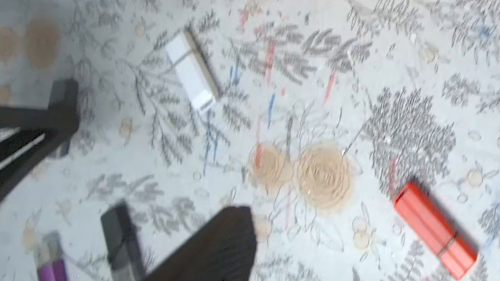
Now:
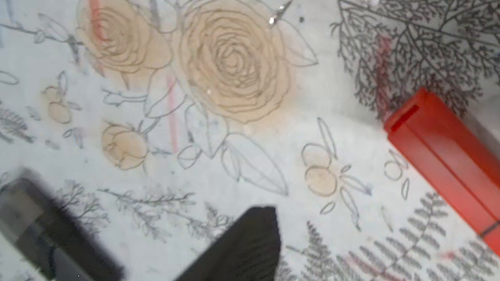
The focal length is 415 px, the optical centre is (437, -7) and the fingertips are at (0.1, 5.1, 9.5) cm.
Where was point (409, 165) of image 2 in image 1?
[404, 223]
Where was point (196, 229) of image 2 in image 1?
[290, 280]
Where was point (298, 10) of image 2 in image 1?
[355, 147]
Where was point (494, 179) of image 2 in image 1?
[442, 224]
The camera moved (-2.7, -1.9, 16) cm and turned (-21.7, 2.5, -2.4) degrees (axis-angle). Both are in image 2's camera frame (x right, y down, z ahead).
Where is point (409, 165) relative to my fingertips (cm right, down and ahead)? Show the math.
Match in image 1: (404, 223)
Lens distortion: small, but non-square pixels can throw off triangulation
Estimated depth ~ 12.3 cm
Right of the camera ~ -0.8 cm
Down from the camera ~ 4.8 cm
From the fingertips = (right, down, depth) - fingertips = (-0.8, 4.8, 12.3) - (0.1, 5.1, 9.5) = (-0.9, -0.3, 2.8) cm
Between the fingers? no
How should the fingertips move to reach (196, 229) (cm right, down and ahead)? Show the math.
Match in image 1: (290, 280)
Lens distortion: small, but non-square pixels can throw off triangulation
Estimated depth ~ 14.6 cm
Right of the camera ~ -8.5 cm
Down from the camera ~ 7.8 cm
From the fingertips = (right, down, depth) - fingertips = (-8.5, 7.8, 14.6) - (0.1, 5.1, 9.5) = (-8.6, 2.7, 5.1) cm
Between the fingers? no
